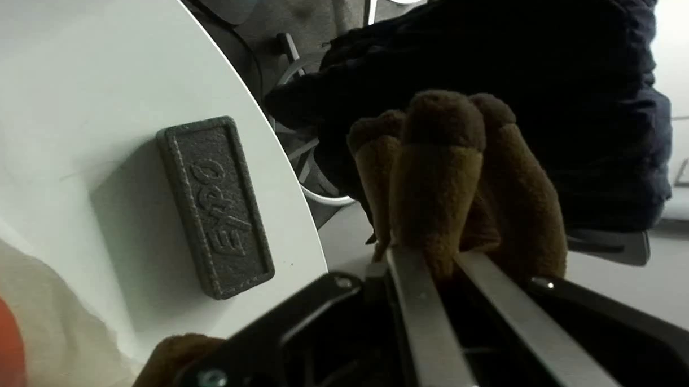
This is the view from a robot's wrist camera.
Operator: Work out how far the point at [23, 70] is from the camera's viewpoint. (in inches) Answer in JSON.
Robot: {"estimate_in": 10}
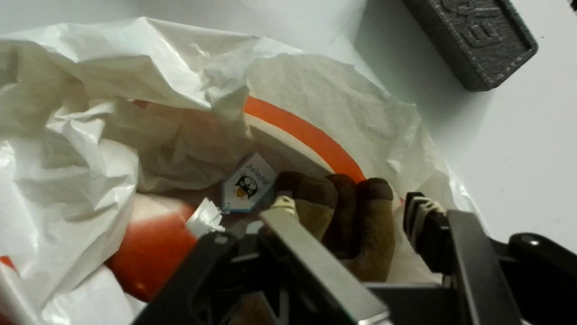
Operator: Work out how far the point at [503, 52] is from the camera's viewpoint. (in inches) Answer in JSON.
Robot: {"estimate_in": 10}
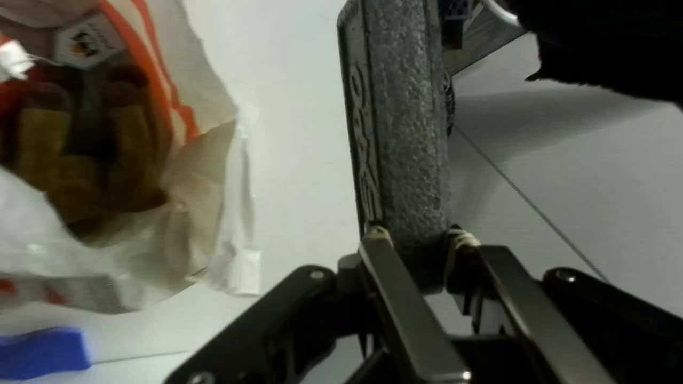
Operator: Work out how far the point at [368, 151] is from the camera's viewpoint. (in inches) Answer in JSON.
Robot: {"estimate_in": 6}
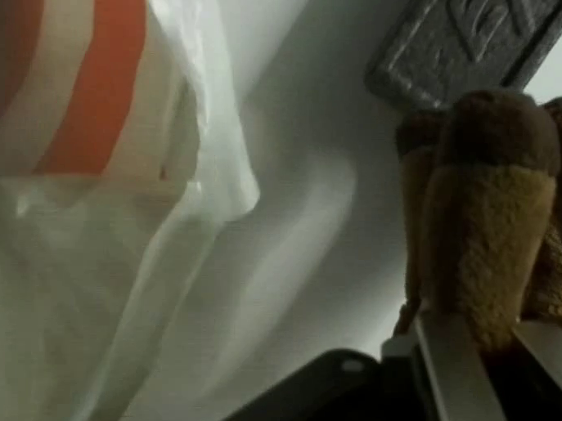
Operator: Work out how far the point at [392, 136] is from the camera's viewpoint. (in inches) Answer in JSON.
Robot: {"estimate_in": 10}
